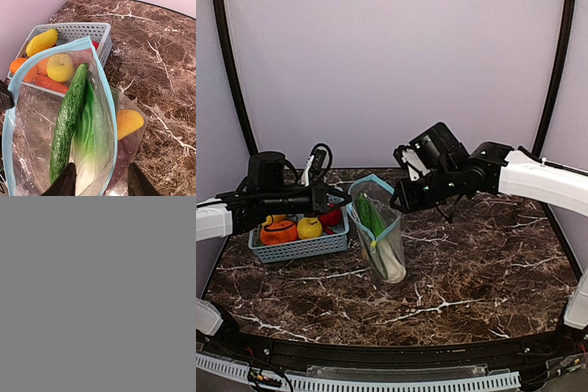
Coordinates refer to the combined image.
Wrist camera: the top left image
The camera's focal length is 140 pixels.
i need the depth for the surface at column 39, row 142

37.2 cm

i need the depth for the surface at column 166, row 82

31.2 cm

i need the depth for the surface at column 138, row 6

41.4 cm

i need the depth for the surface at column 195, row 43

31.2 cm

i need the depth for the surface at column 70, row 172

7.6 cm

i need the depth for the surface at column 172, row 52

32.8 cm

